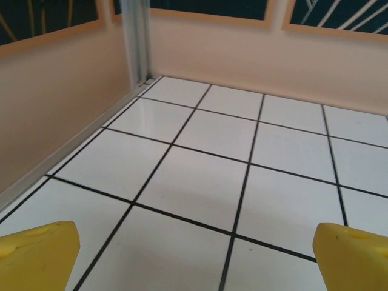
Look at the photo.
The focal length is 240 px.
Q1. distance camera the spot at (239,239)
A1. Estimated at 8.3 inches.

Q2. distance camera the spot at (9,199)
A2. Estimated at 9.1 inches.

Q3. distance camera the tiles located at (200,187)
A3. Estimated at 10.1 inches.

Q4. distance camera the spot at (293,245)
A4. Estimated at 8.2 inches.

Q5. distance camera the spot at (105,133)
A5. Estimated at 12.9 inches.

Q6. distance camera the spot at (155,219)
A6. Estimated at 8.8 inches.

